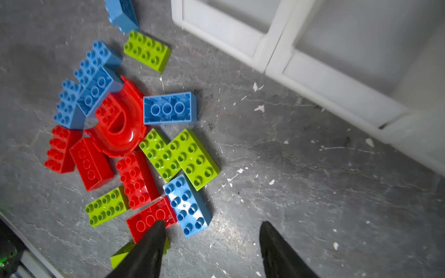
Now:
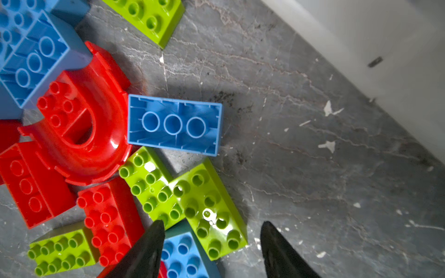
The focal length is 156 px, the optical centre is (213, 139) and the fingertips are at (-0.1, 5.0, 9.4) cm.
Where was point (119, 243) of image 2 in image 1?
[141, 190]
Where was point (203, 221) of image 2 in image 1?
[189, 164]
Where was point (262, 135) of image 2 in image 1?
[221, 110]
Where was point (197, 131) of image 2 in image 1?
[180, 110]
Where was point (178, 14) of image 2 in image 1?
[167, 54]
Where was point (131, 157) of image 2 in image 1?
[146, 136]
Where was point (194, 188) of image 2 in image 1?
[181, 143]
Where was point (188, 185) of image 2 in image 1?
[178, 143]
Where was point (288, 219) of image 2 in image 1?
[246, 160]
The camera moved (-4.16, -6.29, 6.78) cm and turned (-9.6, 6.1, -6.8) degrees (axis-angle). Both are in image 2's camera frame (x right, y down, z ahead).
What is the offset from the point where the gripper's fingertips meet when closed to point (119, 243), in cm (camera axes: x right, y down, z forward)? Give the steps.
Match in image 1: (141, 190)
Lens distortion: small
Without the rotation = (141, 190) rotated by (9.6, -6.1, 6.8) degrees = (119, 155)
Disparity in y = 155 − 243 = -88 px
Pixels from centre = 155 − 139 = 16 px
Depth = (focal length × move down − pixels from centre × move ahead) / disparity = (156 × (-6.29) − 16 × 6.78) / (-88) = (-981.24 − 108.48) / (-88) = -1089.72 / (-88) = 12.4 cm
Right of the camera ≈ -7.5 cm
Down from the camera ≈ 7.8 cm
Offset = (right, down, depth) − fingertips = (-7.5, 7.8, 12.4) − (-0.1, 5.0, 9.4) = (-7.4, 2.8, 3.0) cm
Would the fingertips close on that exact spot? no
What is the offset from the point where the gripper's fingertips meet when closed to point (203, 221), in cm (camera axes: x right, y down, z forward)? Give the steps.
Match in image 1: (189, 164)
Lens distortion: small
Without the rotation = (189, 164) rotated by (9.6, -6.1, 6.8) degrees = (171, 134)
Disparity in y = 134 − 221 = -87 px
Pixels from centre = 134 − 139 = -5 px
Depth = (focal length × move down − pixels from centre × move ahead) / disparity = (156 × (-6.29) − (-5) × 6.78) / (-87) = (-981.24 − (-33.9)) / (-87) = -947.34 / (-87) = 10.9 cm
Right of the camera ≈ -0.7 cm
Down from the camera ≈ 5.4 cm
Offset = (right, down, depth) − fingertips = (-0.7, 5.4, 10.9) − (-0.1, 5.0, 9.4) = (-0.6, 0.4, 1.5) cm
Would the fingertips close on that exact spot? maybe
